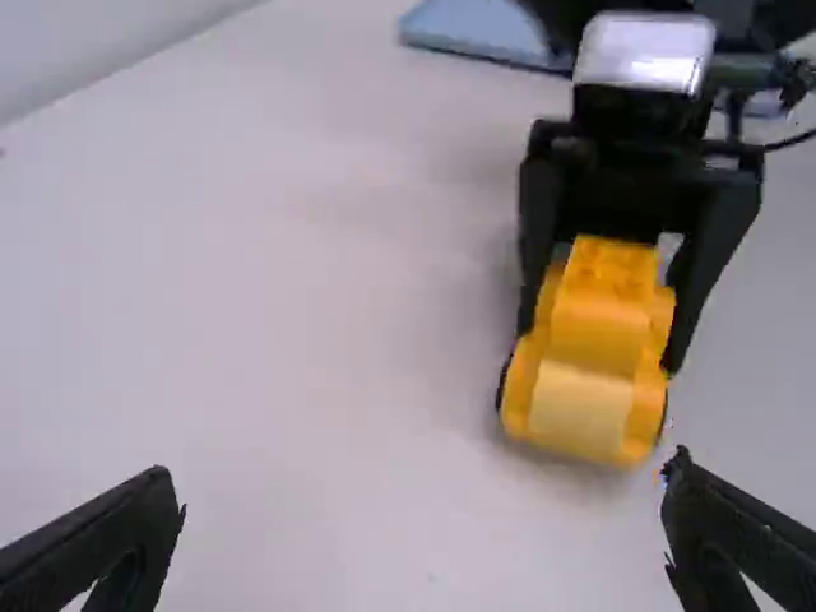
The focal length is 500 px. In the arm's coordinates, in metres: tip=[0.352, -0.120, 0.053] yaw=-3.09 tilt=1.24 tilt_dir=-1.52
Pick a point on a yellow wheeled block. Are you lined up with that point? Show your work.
Yellow wheeled block: pixel (584, 383)
Spot straight below the gripper: below the picture
Error right in the picture ~ 0.059 m
Error up in the picture ~ 0.065 m
Picture right, in the arm's axes = (cos(yaw), sin(yaw)) = (cos(-3.09), sin(-3.09)) = (-0.999, -0.052)
Picture up, in the arm's axes = (-sin(yaw), cos(yaw)) = (0.052, -0.999)
Move = error right * picture right + error up * picture up = 0.059 * (-0.999, -0.052) + 0.065 * (0.052, -0.999) = (-0.056, -0.068) m
Goal = tip + move = (0.352, -0.120) + (-0.056, -0.068) = (0.296, -0.188) m
Length of the move = sqrt((-0.056)**2 + (-0.068)**2) = 0.088 m
Lined up (within 0.02 m)? 0.088 >= 0.02, so no
